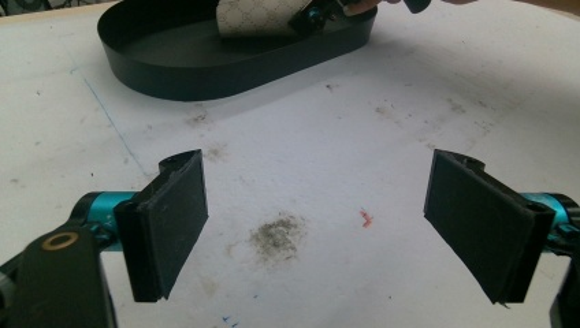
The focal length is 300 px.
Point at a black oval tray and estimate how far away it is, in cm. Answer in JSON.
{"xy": [178, 75], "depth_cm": 21.8}
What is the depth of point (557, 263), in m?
0.17
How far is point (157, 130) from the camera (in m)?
0.21
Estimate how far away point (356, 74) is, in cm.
28.9
